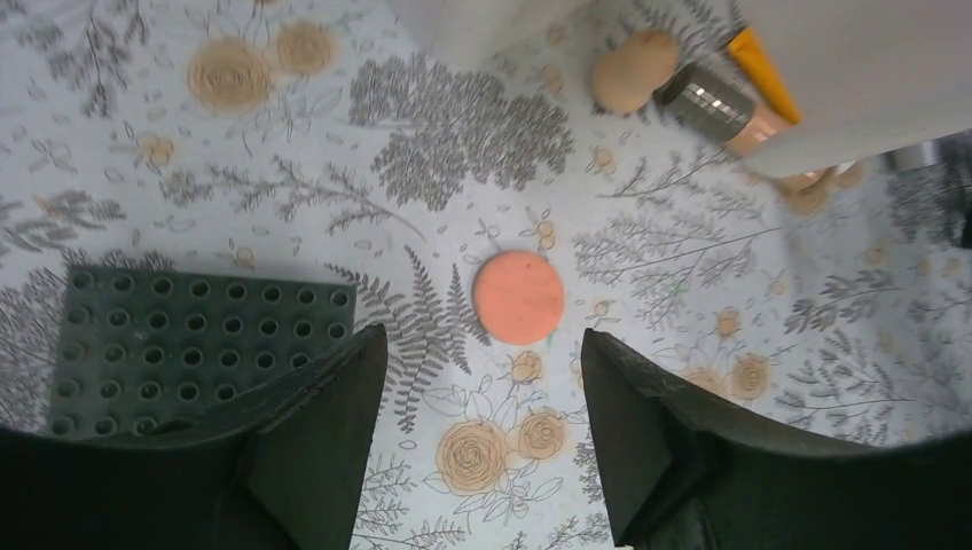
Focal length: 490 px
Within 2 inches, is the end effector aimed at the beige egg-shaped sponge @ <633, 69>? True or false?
False

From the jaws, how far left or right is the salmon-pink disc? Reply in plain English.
Probably 0.7 inches to the right.

